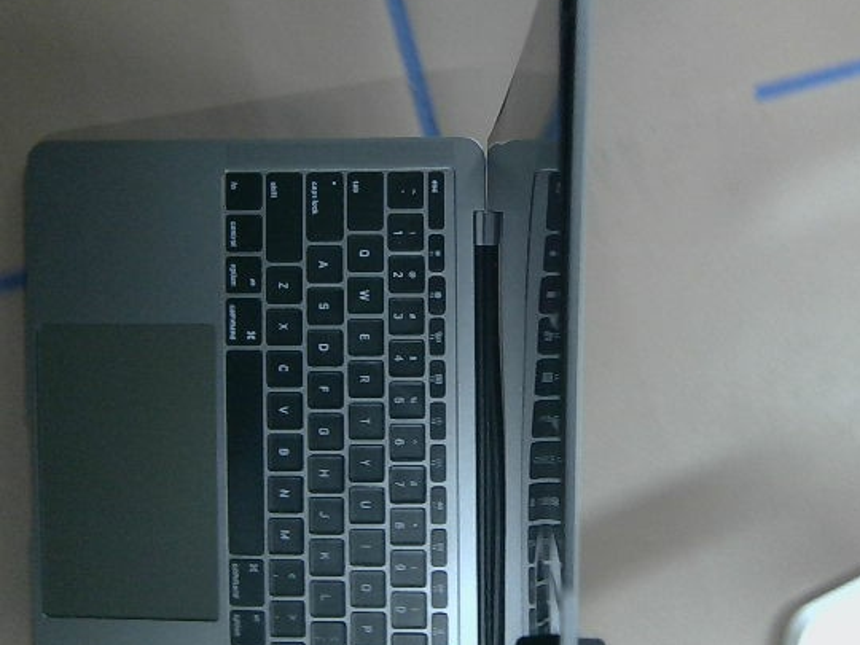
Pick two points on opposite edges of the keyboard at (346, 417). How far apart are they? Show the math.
Real size ≈ 10.8 cm
Endpoints: (226, 419), (451, 416)
Size in the image = √((451 − 226)² + (419 − 416)²) = 225 px
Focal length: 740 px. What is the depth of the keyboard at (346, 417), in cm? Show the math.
Distance = focal length × real size / size in the image = 740 × 10.8 / 225 = 35.5 cm
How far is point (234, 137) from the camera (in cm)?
36.8
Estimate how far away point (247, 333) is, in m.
0.358
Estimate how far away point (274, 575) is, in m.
0.358
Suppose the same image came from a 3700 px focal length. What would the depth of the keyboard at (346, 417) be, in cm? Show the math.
Distance = focal length × real size / size in the image = 3700 × 10.8 / 225 = 177.6 cm
